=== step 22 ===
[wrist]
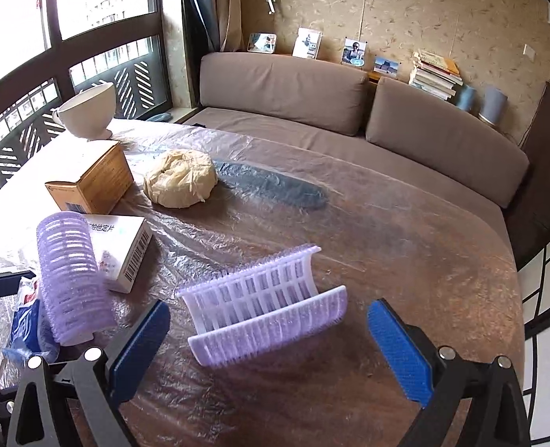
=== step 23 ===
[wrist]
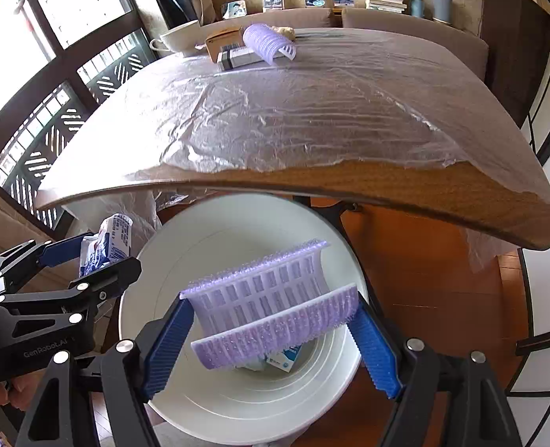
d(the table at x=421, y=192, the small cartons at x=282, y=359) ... 36 centimetres
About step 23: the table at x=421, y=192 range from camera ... 14 centimetres
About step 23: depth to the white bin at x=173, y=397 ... 20 centimetres
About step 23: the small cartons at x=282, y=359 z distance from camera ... 38 centimetres
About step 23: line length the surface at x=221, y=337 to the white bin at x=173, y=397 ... 20 centimetres
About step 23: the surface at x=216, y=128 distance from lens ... 21 centimetres
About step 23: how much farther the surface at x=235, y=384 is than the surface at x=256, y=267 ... 20 centimetres
